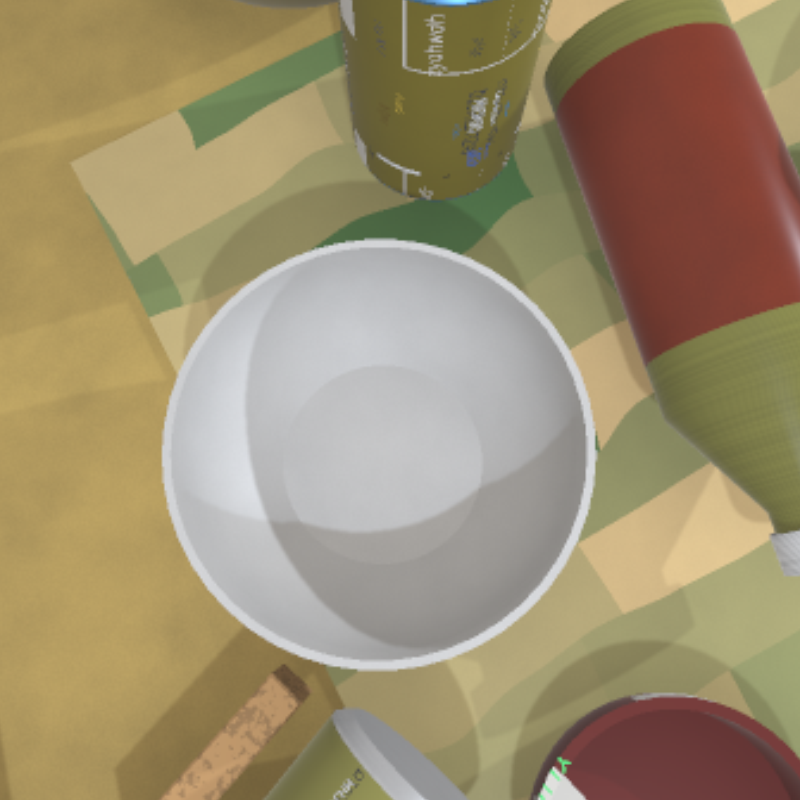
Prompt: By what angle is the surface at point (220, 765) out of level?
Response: Approximately 0 degrees

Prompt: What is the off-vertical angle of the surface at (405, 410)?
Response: Approximately 90 degrees

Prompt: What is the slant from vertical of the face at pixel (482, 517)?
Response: Approximately 54 degrees

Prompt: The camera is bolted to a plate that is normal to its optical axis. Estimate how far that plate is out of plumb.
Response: Approximately 78 degrees

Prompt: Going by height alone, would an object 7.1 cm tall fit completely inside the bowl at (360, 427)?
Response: No

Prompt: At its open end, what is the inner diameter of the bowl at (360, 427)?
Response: Approximately 12.5 cm

